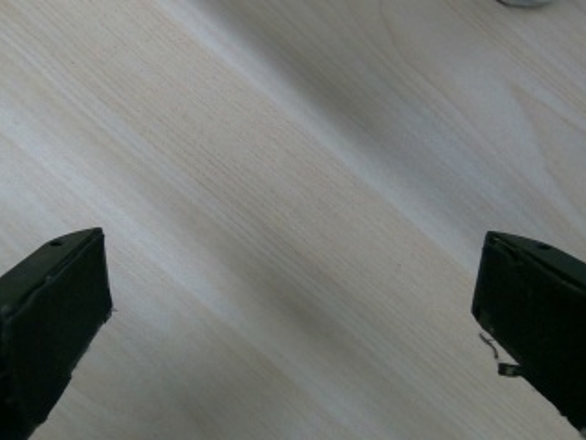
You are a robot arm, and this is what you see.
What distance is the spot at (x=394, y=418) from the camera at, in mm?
It's about 171 mm away.
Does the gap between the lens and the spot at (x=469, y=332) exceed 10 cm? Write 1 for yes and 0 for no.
1
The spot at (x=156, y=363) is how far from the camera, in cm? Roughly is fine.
The spot at (x=156, y=363) sits about 16 cm away.
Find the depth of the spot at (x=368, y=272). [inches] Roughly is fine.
I'd estimate 7 in.
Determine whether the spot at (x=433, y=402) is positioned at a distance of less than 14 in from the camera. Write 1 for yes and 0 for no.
1
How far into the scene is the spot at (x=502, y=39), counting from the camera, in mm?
Depth: 170 mm.
